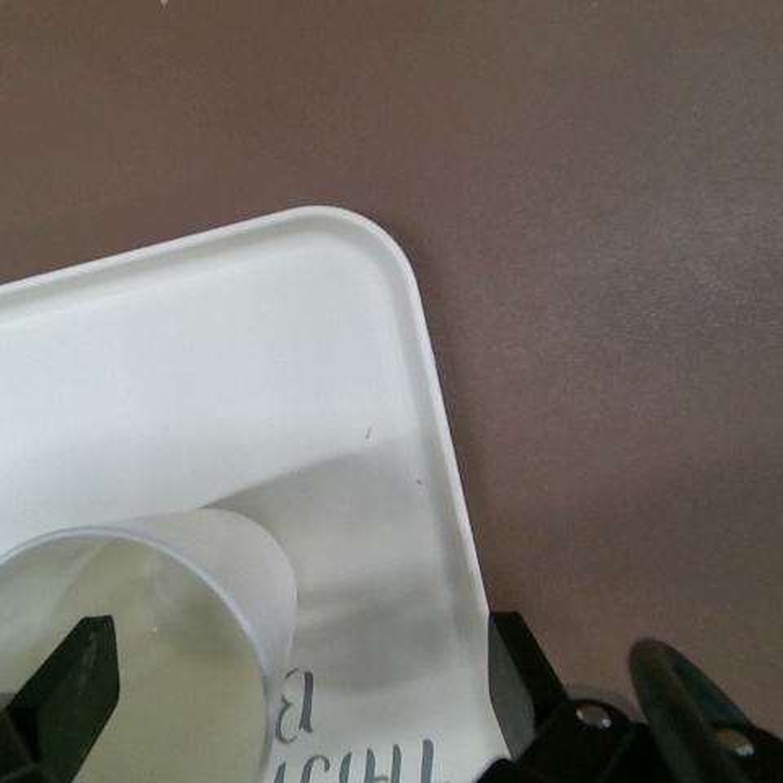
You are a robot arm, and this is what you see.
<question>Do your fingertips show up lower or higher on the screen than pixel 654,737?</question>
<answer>higher</answer>
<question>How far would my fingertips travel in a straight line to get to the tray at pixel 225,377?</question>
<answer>8.7 cm</answer>
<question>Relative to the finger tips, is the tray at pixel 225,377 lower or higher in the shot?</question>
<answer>higher</answer>
